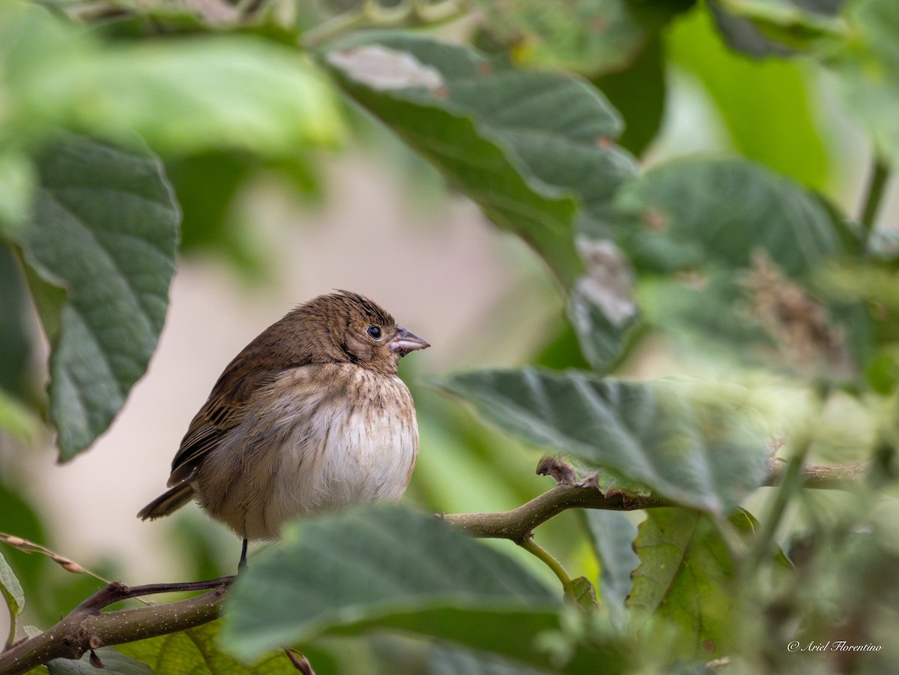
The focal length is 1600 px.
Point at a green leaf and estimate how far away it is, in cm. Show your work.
Pixel: (386, 588)
Edges: (235, 585), (557, 598)
Span in pixels = sqrt((557 - 235)**2 + (598 - 585)**2) = 322 px
Actual span ~ 7.0 cm
Depth = focal length * actual span / span in pixels = 1600 * 7.0 / 322 = 34.8 cm
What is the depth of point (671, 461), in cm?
36.6
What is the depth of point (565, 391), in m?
0.368
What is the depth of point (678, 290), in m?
0.341
